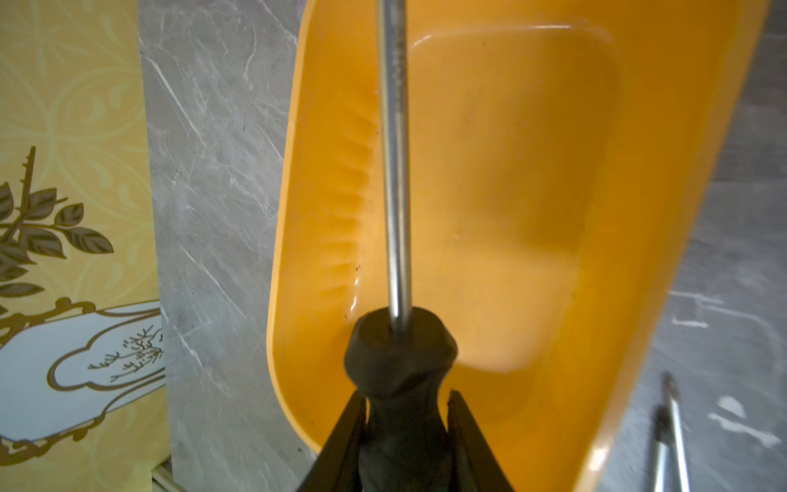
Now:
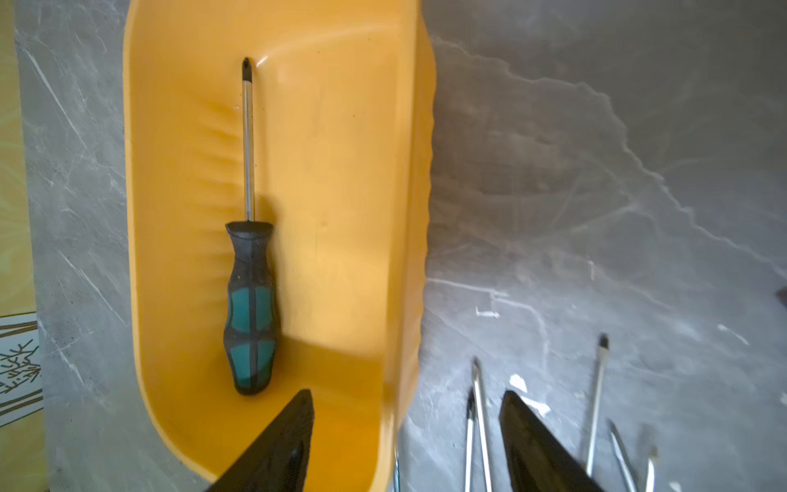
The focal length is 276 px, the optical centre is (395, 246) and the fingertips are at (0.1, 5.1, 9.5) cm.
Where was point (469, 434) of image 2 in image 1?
[659, 459]
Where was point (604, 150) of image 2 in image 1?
out of view
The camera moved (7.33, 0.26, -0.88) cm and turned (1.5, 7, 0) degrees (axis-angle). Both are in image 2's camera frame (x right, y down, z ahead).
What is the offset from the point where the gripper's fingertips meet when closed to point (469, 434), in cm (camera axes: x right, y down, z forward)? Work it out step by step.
In image 1: (659, 459)
Lens distortion: small
With the camera's turn undone = (659, 459) rotated by (-1.5, -7, 0) degrees = (605, 449)
Disparity in x = 605 - 469 = 136 px
Pixels from centre = 605 - 395 = 210 px
Depth = (focal length * move right - pixels from centre * move ahead) / disparity = (276 * 7.33 - 210 * (-0.88)) / 136 = (2023.08 - (-184.8)) / 136 = 2207.88 / 136 = 16.2 cm
Right of the camera ≈ 4.3 cm
Down from the camera ≈ 10.3 cm
Offset = (right, down, depth) - fingertips = (4.3, 10.3, 16.2) - (0.1, 5.1, 9.5) = (4.2, 5.2, 6.7) cm
Between the fingers? no
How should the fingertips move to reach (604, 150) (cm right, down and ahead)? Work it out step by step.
In image 1: out of view, so can't triangulate
Depth by eye ≈ 13.5 cm
Right of the camera ≈ 10.2 cm
Down from the camera ≈ -4.4 cm
Offset = (right, down, depth) - fingertips = (10.2, -4.4, 13.5) - (0.1, 5.1, 9.5) = (10.1, -9.5, 4.0) cm
Between the fingers? no
